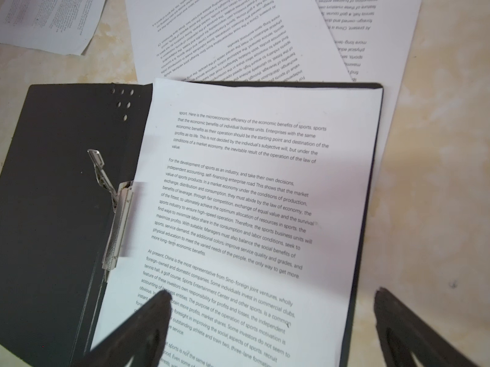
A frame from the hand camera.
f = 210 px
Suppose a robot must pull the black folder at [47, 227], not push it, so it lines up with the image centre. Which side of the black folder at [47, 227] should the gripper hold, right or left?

Right

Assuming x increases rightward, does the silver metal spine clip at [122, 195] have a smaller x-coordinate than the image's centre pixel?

Yes

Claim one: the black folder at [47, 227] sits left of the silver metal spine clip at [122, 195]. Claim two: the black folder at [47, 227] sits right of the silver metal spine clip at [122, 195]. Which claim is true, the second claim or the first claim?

The first claim

